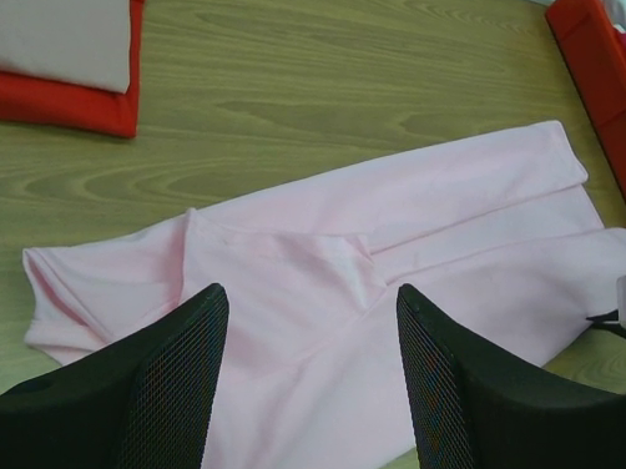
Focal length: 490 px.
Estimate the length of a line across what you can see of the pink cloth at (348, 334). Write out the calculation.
Actual span: about 23.4 cm
Endpoints: (308, 178), (382, 464)
Apparent span = sqrt((382 - 308)^2 + (464 - 178)^2) = 295 px
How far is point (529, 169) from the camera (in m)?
0.56
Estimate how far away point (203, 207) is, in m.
0.37
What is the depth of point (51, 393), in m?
0.07
